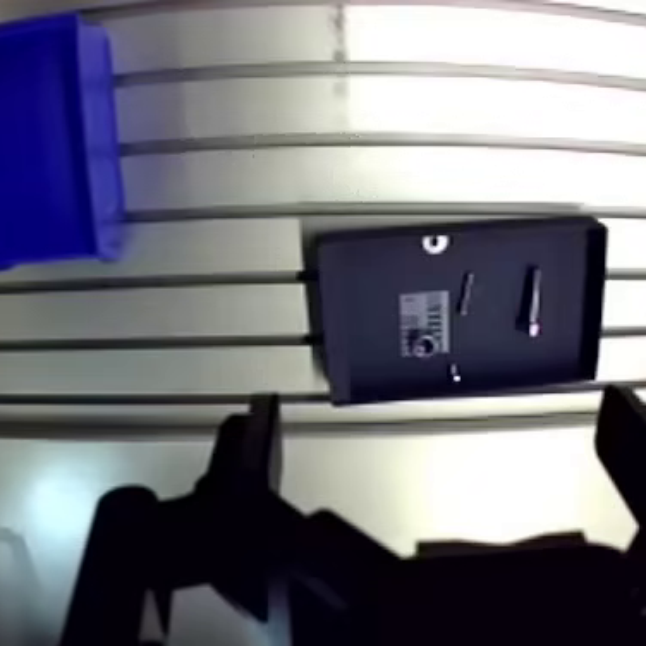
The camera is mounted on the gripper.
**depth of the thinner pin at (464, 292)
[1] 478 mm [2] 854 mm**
[1]

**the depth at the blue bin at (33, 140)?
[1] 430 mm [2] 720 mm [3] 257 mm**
[1]

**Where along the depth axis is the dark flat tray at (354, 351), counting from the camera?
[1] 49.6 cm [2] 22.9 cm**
[1]

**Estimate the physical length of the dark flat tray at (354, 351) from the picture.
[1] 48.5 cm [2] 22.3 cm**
[2]

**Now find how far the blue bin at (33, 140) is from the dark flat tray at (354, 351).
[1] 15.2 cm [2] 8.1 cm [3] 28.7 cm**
[3]

